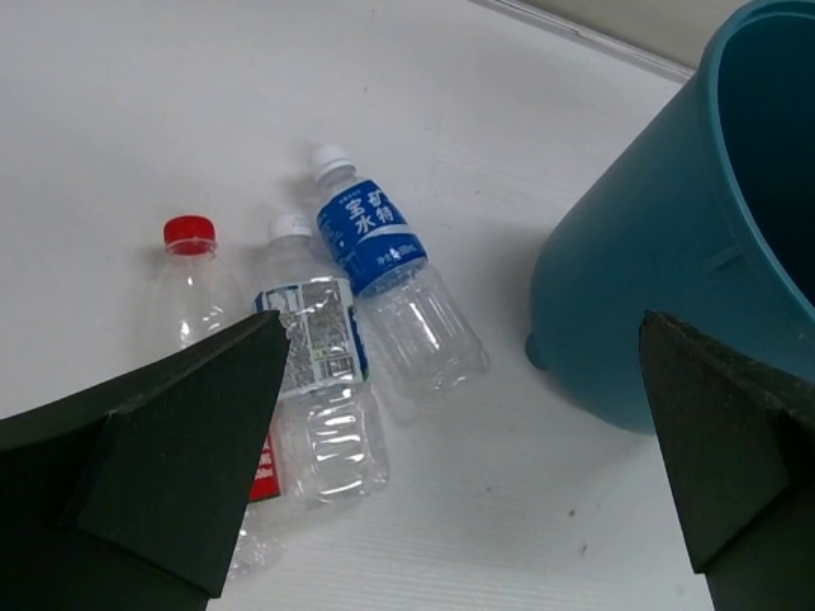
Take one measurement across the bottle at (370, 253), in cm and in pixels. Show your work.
Physical size ~ 20.4 cm
Edges: (312, 156), (451, 389)
Size in pixels = sqrt((451 - 312)**2 + (389 - 156)**2) = 271 px
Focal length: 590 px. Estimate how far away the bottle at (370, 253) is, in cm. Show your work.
Distance = focal length * physical size / size in pixels = 590 * 20.4 / 271 = 44.4 cm
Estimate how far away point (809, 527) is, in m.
0.072
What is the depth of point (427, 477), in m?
0.425
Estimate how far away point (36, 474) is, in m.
0.068
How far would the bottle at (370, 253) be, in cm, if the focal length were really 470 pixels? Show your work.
Distance = focal length * physical size / size in pixels = 470 * 20.4 / 271 = 35.4 cm
